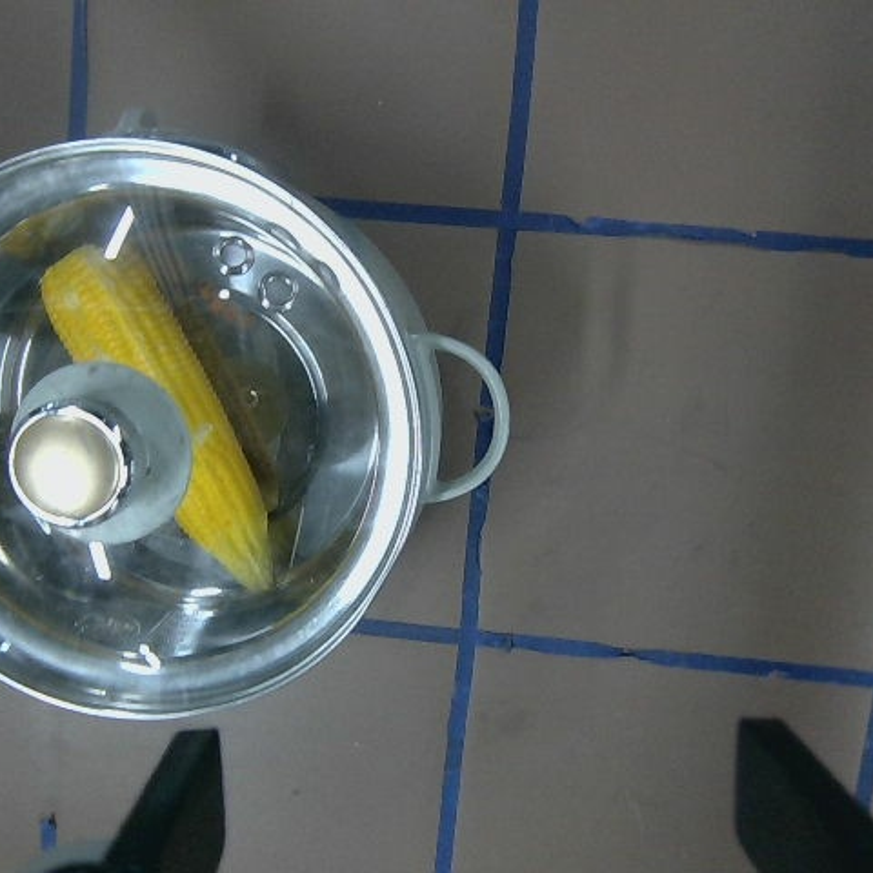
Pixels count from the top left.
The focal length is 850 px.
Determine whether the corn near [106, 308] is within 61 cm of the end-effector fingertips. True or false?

true

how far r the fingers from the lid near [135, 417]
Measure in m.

~0.198 m

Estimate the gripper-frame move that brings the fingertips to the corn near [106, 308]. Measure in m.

left 0.150 m / up 0.090 m / forward 0.231 m

